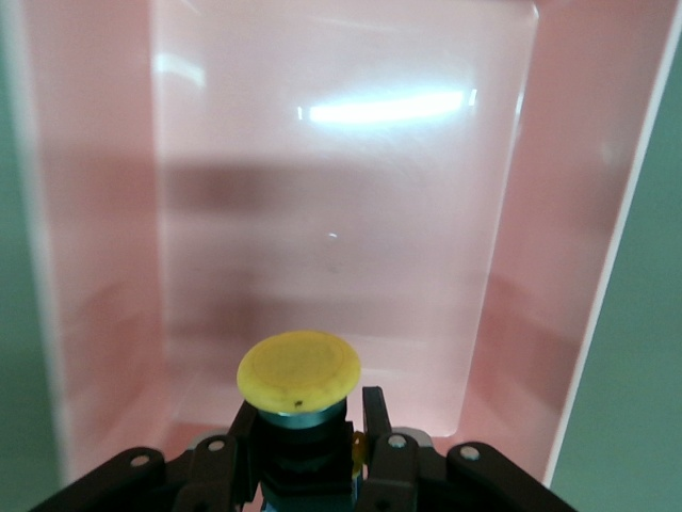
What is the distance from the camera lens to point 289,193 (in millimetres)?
255

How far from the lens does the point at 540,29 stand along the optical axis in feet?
0.725

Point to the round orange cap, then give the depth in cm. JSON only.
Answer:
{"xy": [299, 369], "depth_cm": 12.6}

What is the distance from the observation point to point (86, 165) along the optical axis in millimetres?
193

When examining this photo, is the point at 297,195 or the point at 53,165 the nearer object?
the point at 53,165

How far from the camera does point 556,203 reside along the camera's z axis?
200 millimetres

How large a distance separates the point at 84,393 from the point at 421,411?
21.7cm

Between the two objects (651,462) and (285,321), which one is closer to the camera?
(285,321)

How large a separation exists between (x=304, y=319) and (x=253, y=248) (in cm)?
6.0

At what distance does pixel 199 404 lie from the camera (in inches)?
11.76

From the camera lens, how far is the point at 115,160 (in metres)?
0.217

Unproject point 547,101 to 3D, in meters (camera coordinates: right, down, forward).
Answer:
(0.106, -0.081, 0.213)

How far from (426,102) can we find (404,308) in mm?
131

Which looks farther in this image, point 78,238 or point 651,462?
point 651,462

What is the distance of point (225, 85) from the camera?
0.773 feet

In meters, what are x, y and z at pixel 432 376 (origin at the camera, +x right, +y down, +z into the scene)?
(0.063, 0.085, 0.295)

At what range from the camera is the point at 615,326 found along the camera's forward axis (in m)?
0.289

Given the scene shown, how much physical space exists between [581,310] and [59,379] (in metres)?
0.236
